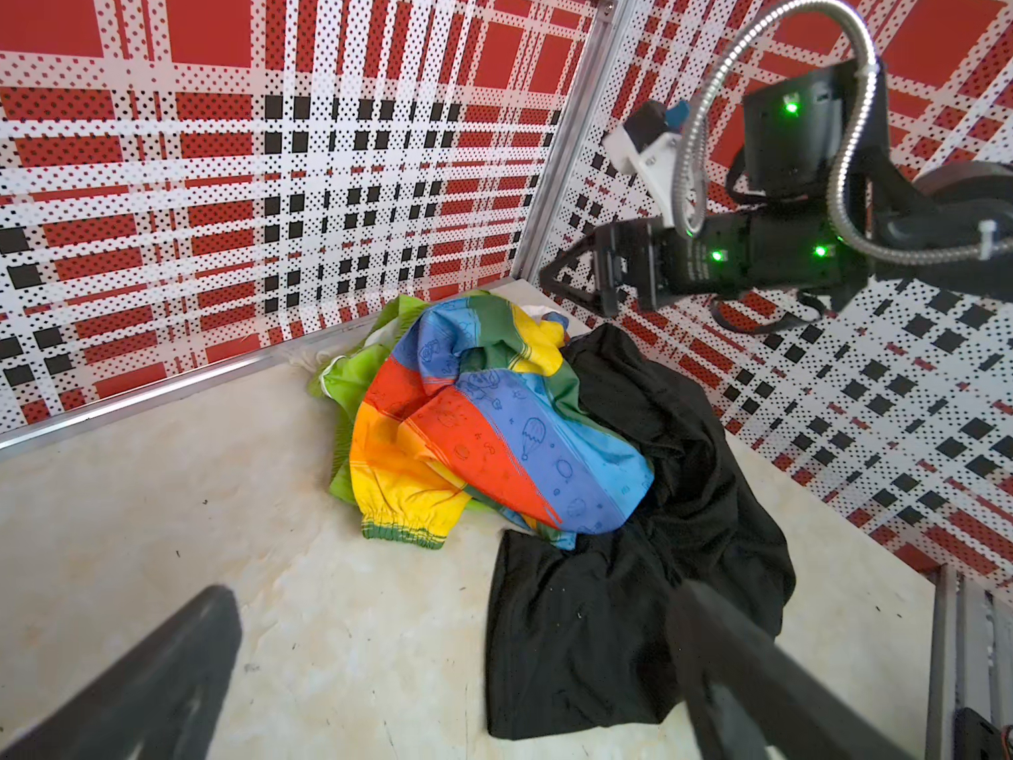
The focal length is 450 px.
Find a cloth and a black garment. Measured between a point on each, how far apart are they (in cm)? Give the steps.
Cloth: at (473, 415), depth ~ 42.3 cm
Black garment: at (580, 669), depth ~ 38.5 cm
Gap across the image ~ 21.7 cm
Depth gap = 42.3 - 38.5 = 3.8 cm
Straight-line distance = sqrt(gap across the image**2 + depth gap**2) = sqrt(21.7**2 + 3.8**2) = 22.0 cm
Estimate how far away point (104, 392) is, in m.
0.507
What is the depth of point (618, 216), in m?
0.771
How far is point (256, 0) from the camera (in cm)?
38.9
